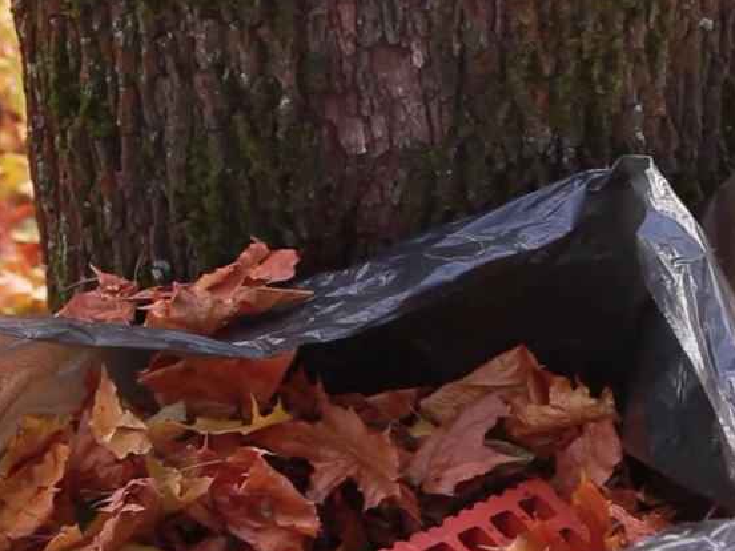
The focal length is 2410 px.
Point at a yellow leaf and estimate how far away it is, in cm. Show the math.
Location: (243, 425)
Opposite edges: (187, 426), (290, 414)
Size in pixels = sqrt((290 - 187)**2 + (426 - 414)**2) = 104 px
Actual size ~ 6.1 cm
Distance from the camera = focal length * actual size / size in pixels = 2410 * 6.1 / 104 = 141.4 cm
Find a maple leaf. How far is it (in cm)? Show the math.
Location: (229, 292)
Opposite edges: (144, 322), (298, 258)
Size in pixels = sqrt((298 - 144)**2 + (322 - 258)**2) = 167 px
Actual size ~ 9.8 cm
Distance from the camera = focal length * actual size / size in pixels = 2410 * 9.8 / 167 = 141.4 cm
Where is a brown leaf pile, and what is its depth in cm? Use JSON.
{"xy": [274, 462], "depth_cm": 142.7}
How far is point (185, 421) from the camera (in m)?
1.42
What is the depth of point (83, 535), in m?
1.36
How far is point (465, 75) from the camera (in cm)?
144.0
